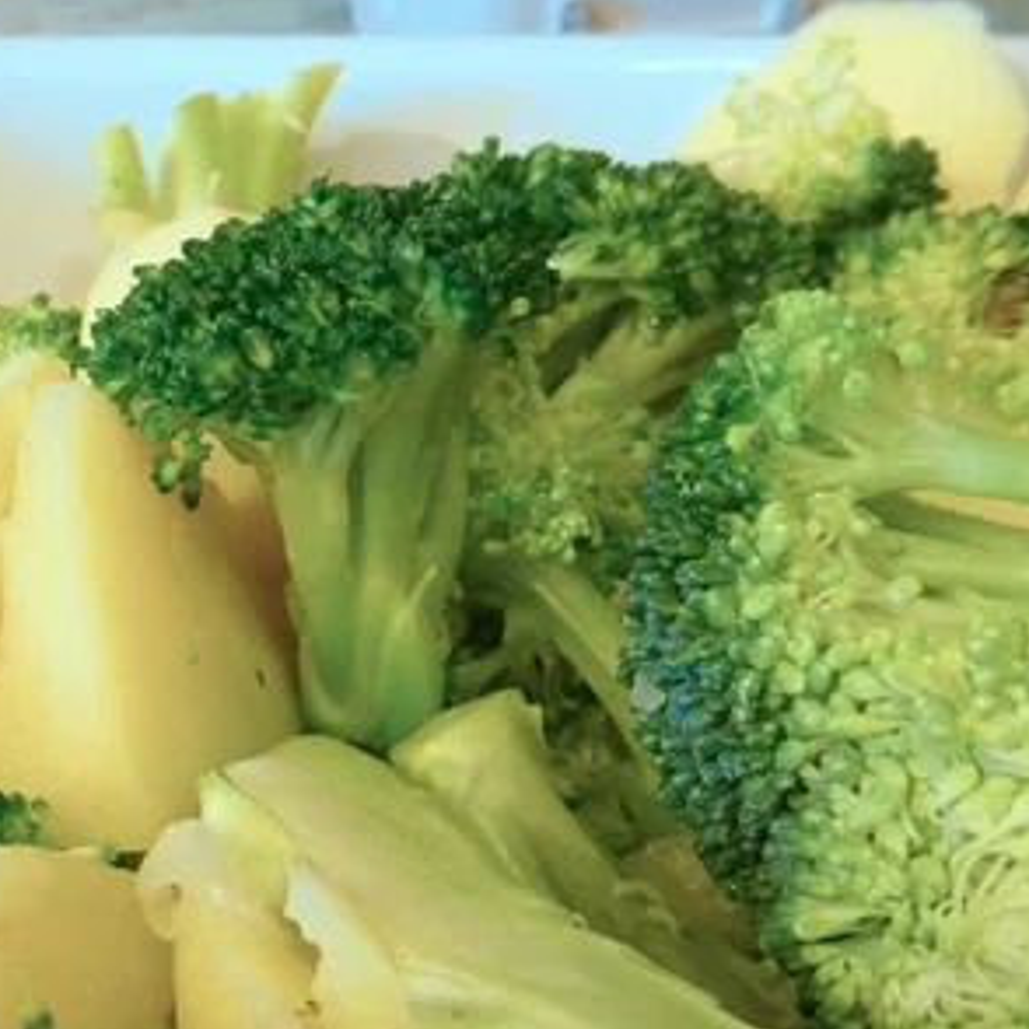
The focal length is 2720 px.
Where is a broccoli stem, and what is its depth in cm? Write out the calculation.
Position in the image: (379, 547)
Opposite edges: (355, 743), (428, 348)
Size in the image = sqrt((428 - 355)**2 + (743 - 348)**2) = 402 px
True size ~ 3.5 cm
Distance from the camera = focal length * true size / size in the image = 2720 * 3.5 / 402 = 23.7 cm
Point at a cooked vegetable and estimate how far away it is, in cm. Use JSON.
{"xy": [547, 1016], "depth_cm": 19.5}
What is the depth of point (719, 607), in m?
0.208
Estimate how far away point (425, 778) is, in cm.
22.4
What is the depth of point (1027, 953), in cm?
19.5
